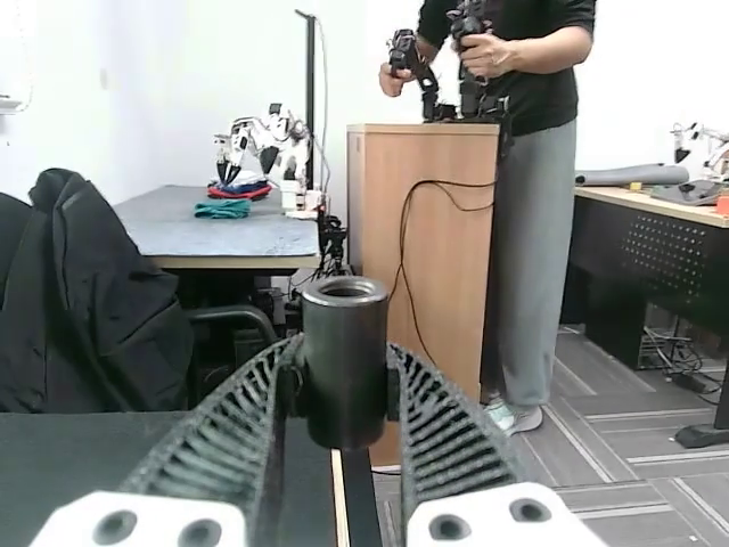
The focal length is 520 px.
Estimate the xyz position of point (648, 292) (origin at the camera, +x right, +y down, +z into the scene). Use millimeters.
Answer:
(985, 92, 1772)

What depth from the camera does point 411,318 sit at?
125.1 cm

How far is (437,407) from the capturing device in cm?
10.5

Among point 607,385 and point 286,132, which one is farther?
point 607,385

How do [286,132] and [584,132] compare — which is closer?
[286,132]

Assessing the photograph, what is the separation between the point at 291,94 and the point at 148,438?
1412 mm

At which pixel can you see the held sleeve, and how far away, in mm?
(344,331), 117 mm

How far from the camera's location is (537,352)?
1.418 m

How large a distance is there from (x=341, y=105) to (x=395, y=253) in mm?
694

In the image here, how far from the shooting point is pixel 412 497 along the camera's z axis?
8.4 cm

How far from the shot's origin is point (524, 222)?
129.8cm

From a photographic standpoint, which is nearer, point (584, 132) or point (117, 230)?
point (117, 230)

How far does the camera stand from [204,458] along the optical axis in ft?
0.293

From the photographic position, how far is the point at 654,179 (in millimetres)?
1881

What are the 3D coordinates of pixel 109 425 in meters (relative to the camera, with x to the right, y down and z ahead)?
(-0.190, 0.122, 0.396)

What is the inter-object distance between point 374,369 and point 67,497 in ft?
0.971

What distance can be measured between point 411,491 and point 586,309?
227.2cm

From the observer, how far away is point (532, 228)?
1298 mm
